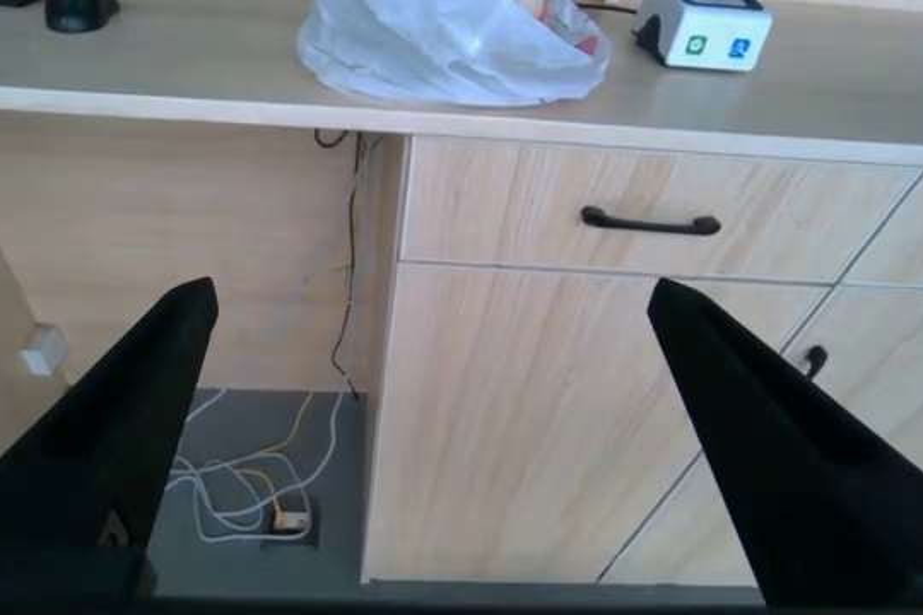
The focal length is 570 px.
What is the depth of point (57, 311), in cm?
115.1
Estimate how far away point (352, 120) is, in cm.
42.7
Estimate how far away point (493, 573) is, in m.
0.999
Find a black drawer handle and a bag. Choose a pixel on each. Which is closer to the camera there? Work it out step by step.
Black drawer handle: pixel (816, 356), depth ≈ 63.2 cm
Bag: pixel (467, 52), depth ≈ 38.0 cm
Depths: 38.0 < 63.2
Closer to the camera: bag
